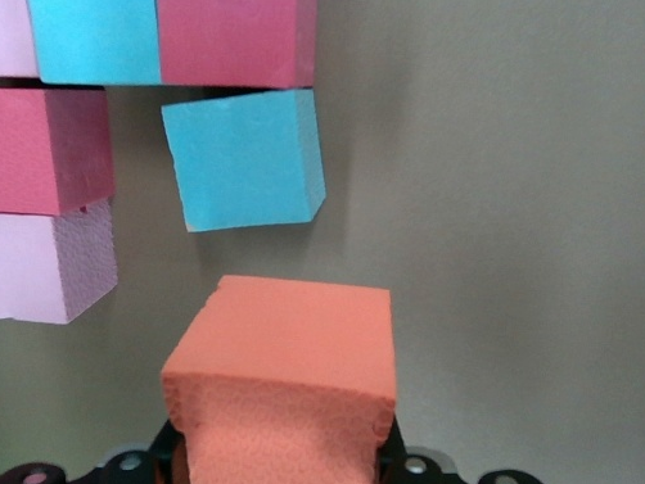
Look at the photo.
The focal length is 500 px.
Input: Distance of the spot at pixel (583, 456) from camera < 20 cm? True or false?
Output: false
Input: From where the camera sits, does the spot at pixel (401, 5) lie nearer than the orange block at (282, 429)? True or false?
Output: false
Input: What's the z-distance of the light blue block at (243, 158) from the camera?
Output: 22.2 cm
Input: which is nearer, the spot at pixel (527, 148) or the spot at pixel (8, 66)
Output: the spot at pixel (8, 66)
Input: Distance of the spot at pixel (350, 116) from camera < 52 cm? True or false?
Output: true
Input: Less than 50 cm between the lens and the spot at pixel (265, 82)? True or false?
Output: true
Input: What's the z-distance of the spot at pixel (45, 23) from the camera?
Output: 21.5 cm
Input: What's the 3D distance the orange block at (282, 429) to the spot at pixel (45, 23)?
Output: 20.0 cm
